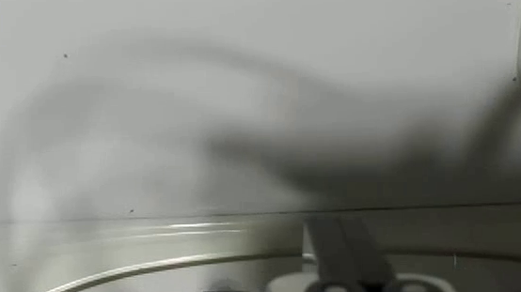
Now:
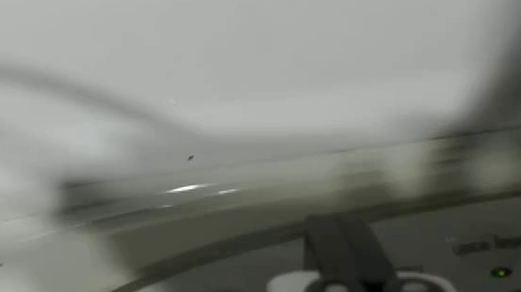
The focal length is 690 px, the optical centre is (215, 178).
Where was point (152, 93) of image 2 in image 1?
[111, 173]
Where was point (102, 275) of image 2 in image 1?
[73, 276]
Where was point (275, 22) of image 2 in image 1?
[182, 141]
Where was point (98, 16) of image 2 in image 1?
[80, 131]
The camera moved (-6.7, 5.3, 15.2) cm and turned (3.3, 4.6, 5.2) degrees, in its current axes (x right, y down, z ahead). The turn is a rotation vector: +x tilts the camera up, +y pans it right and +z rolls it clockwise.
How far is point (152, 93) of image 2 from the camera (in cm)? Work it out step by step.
Match in image 1: (111, 173)
Lens distortion: small
Without the rotation = (111, 173) rotated by (-3.3, -4.6, -5.2) degrees = (55, 225)
Parallax in y = 225 − 93 = 132 px
Pixels from centre = 225 − 178 = 47 px
Depth = (focal length × move down − pixels from centre × move ahead) ÷ parallax = (690 × 5.3 − 47 × 15.2) ÷ 132 = (3657 − 714.4) ÷ 132 = 2942.6 ÷ 132 = 22.3 cm
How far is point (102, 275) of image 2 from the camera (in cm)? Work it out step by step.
Match in image 1: (73, 276)
Lens distortion: small
Without the rotation = (73, 276) rotated by (-3.3, -4.6, -5.2) degrees = (24, 335)
Parallax in x = 24 − 102 = -78 px
Pixels from centre = 24 − 215 = -191 px
Depth = (focal length × move right − pixels from centre × move ahead) ÷ parallax = (690 × (-6.7) − (-191) × 15.2) ÷ (-78) = (-4623 − (-2903.2)) ÷ (-78) = -1719.8 ÷ (-78) = 22.0 cm
